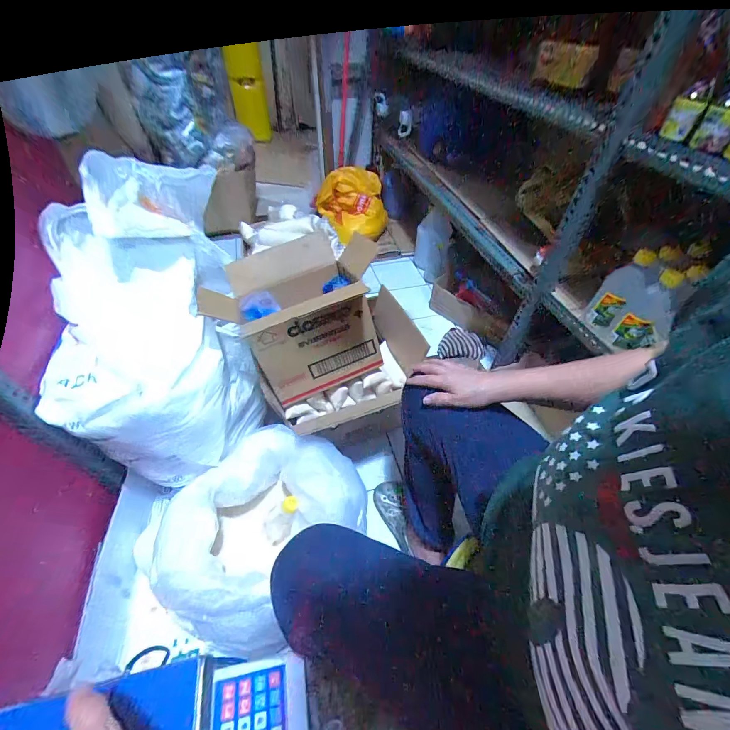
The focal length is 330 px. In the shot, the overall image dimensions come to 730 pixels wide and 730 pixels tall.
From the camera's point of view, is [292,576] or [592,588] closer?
[592,588]

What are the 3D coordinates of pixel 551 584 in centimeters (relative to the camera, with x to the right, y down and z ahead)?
(11.9, 14.0, 21.2)

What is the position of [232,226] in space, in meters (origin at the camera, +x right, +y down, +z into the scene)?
(-0.724, -0.760, 1.818)

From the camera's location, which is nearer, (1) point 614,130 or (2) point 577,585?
(2) point 577,585

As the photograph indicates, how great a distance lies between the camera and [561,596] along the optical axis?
0.668ft

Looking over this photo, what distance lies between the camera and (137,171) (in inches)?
26.55

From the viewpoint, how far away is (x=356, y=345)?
0.722 m

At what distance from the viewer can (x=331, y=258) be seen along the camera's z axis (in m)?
0.814

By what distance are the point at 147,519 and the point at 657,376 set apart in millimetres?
956

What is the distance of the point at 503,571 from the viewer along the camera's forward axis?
39.5 cm

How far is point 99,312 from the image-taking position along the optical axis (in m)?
0.644

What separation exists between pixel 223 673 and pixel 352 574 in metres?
0.160

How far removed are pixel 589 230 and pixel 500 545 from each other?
0.644m

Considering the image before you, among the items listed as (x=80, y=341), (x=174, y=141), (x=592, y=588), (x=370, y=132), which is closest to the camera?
(x=592, y=588)

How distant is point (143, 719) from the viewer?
1.010 ft

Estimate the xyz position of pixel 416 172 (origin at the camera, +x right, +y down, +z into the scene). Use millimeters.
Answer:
(243, -911, 1576)

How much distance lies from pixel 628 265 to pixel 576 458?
571 millimetres

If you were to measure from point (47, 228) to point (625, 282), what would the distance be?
43.83 inches

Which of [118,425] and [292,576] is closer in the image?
[292,576]

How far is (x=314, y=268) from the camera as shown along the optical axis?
80.3cm

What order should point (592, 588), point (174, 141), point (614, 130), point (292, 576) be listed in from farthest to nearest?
point (174, 141), point (614, 130), point (292, 576), point (592, 588)

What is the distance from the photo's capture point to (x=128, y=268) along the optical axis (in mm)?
693

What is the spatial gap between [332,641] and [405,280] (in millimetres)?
1309
